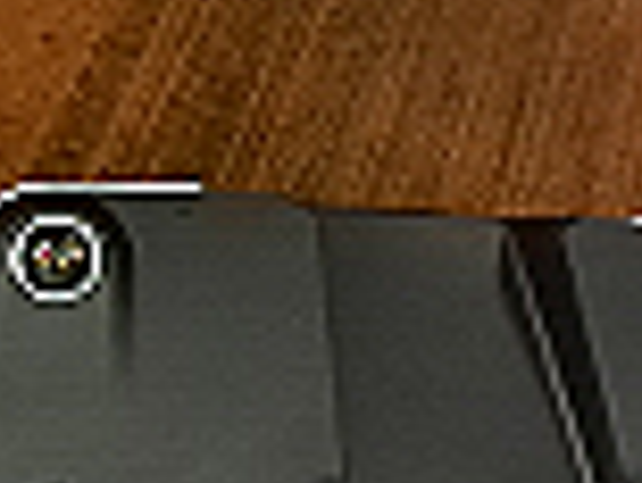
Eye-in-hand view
Quick one: depth of pixel <337, 437>? Use m. Round it. Answer in JSON.
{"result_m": 0.46}
How far from the camera would you say pixel <562, 253> is? Use m. Round it. Answer in JSON.
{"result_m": 0.58}
Which object, pixel <70, 162> or pixel <554, 179>, has more distance to the camera? Answer in JSON.
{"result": "pixel <554, 179>"}
what's the real distance pixel <70, 162> to pixel <554, 179>
Use m. Round it. Answer in JSON.
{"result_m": 0.57}
What's the spatial distance between pixel <170, 112> and pixel <129, 104>? Use m. Round it. Answer in JSON.
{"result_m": 0.05}
Need depth of pixel <279, 437> from the camera. Use m. Round it. Answer in JSON.
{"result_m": 0.45}
For this image, determine the depth of pixel <170, 112>. Use m. Round it. Answer in JSON.
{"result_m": 0.80}
